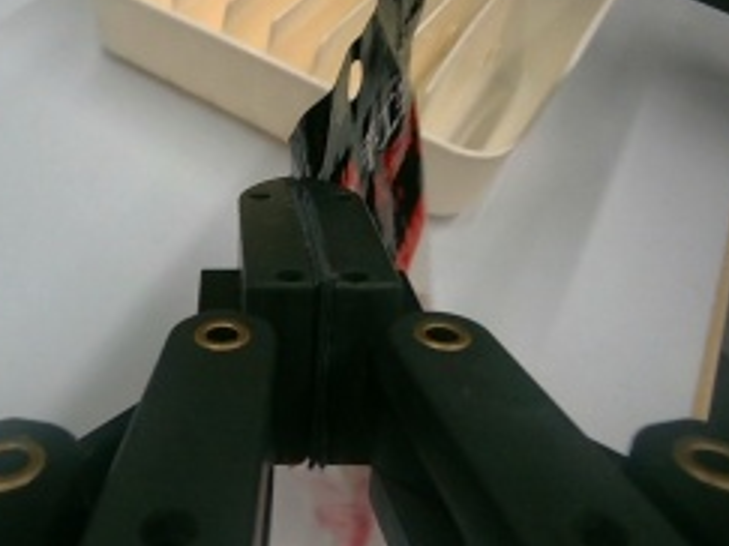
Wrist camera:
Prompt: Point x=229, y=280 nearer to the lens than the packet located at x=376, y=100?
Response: yep

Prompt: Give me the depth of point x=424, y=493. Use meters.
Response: Estimated at 0.076 meters.

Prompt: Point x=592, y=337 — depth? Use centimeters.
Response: It's roughly 29.6 centimeters from the lens.

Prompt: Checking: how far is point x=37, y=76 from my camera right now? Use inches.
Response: Roughly 12.1 inches from the viewpoint.

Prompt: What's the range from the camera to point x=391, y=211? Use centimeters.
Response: I'd estimate 13.8 centimeters.

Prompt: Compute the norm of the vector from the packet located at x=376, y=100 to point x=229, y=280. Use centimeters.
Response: Just about 5.3 centimeters.

